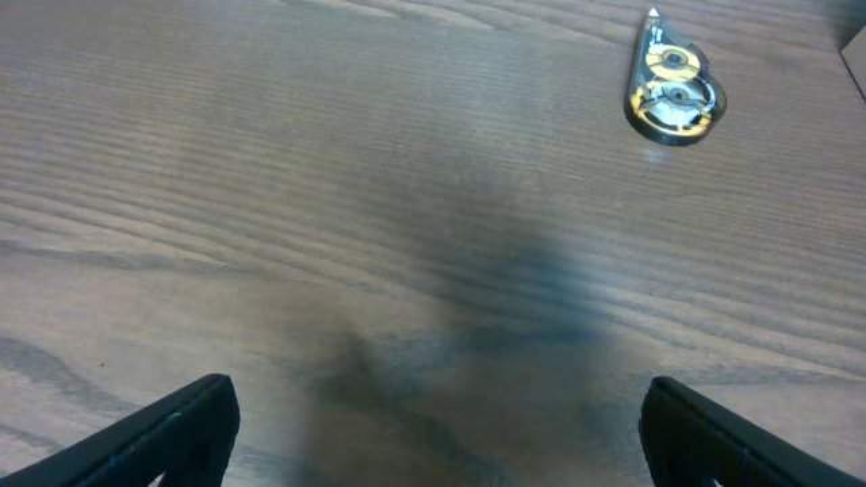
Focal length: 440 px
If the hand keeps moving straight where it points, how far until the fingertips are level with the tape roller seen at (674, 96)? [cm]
16.5cm
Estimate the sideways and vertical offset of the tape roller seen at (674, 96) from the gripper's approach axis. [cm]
Right: 12.3cm, up: 4.2cm
